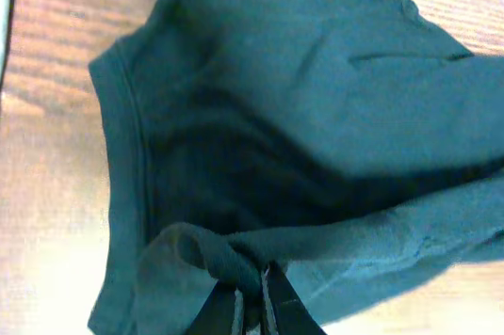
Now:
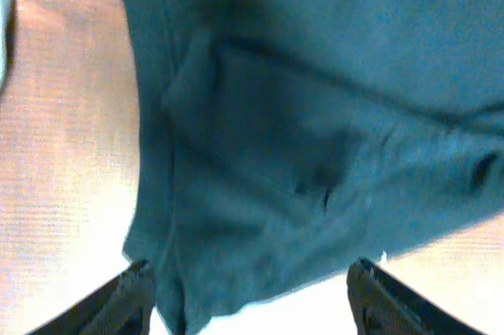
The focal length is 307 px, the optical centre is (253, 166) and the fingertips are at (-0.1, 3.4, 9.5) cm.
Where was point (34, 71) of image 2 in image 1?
[12, 154]
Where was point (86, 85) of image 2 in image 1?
[60, 165]
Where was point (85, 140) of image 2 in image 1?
[56, 215]
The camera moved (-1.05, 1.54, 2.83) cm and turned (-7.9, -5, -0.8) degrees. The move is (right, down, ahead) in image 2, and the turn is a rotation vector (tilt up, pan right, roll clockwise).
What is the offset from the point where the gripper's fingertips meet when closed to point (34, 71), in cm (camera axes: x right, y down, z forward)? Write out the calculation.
Same point in image 1: (12, 154)
Lens distortion: small
Without the rotation = (12, 154) rotated by (7.9, 5, 0.8) degrees = (50, 110)
Parallax in y = 110 - 71 = 39 px
Pixels from centre = 110 - 166 = -56 px
Depth = (focal length · move down - pixels from centre · move ahead) / parallax = (307 · 1.54 - (-56) · 2.83) / 39 = (472.78 - (-158.48)) / 39 = 631.26 / 39 = 16.2 cm
Right of the camera ≈ -11.7 cm
Down from the camera ≈ -5.1 cm
Offset = (right, down, depth) - fingertips = (-11.7, -5.1, 16.2) - (-0.1, 3.4, 9.5) = (-11.6, -8.5, 6.7) cm
Between the fingers? no
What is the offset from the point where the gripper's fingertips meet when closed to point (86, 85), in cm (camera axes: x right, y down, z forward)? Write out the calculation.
Same point in image 1: (60, 165)
Lens distortion: small
Without the rotation = (60, 165) rotated by (7.9, 5, 0.8) degrees = (94, 121)
Parallax in y = 121 - 85 = 36 px
Pixels from centre = 121 - 166 = -45 px
Depth = (focal length · move down - pixels from centre · move ahead) / parallax = (307 · 1.54 - (-45) · 2.83) / 36 = (472.78 - (-127.35)) / 36 = 600.13 / 36 = 16.7 cm
Right of the camera = (x - centre x) · depth / focal length = (86 - 253) · 16.7 / 307 = -9.1 cm
Down from the camera = (y - centre y) · depth / focal length = (85 - 166) · 16.7 / 307 = -4.4 cm
Offset = (right, down, depth) - fingertips = (-9.1, -4.4, 16.7) - (-0.1, 3.4, 9.5) = (-9.0, -7.8, 7.2) cm
Between the fingers? no
